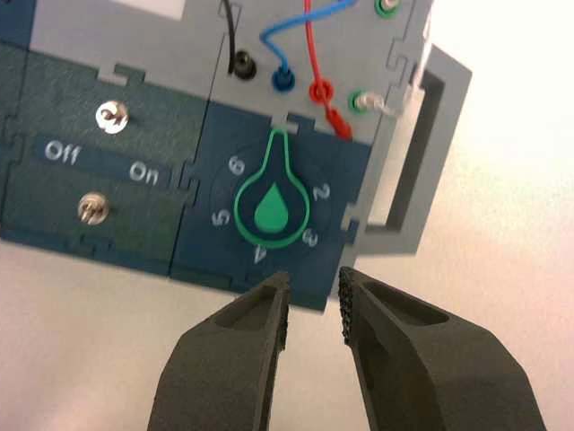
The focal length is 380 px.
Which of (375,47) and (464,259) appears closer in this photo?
(375,47)

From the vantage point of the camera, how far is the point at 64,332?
12.74 inches

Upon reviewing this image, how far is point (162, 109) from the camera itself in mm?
217

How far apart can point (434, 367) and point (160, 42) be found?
0.693 feet

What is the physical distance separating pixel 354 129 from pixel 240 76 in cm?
7.3

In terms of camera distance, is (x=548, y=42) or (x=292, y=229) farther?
(x=548, y=42)

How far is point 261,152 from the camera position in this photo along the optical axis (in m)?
0.224

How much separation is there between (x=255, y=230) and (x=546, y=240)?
0.285 m

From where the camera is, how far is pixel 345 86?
222 millimetres

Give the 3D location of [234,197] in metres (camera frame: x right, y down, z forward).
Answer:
(-0.031, -0.010, 0.227)

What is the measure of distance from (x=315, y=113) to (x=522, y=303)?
27.7cm

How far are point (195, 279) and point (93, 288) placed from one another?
137 millimetres

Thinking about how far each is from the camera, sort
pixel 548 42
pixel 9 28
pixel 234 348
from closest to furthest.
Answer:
1. pixel 234 348
2. pixel 9 28
3. pixel 548 42

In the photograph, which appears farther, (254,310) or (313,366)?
(313,366)

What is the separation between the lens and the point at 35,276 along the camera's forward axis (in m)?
0.314

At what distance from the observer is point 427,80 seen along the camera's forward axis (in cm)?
23.1

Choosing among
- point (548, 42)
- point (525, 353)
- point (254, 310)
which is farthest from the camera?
point (525, 353)

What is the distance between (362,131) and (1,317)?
0.326 m

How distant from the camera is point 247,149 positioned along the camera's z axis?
0.732 ft

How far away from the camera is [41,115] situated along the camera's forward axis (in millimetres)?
212

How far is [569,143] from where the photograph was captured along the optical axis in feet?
1.069

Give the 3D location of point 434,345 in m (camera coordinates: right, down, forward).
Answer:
(0.031, 0.027, 0.079)

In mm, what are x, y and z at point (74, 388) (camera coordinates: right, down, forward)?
(-184, 150, 333)
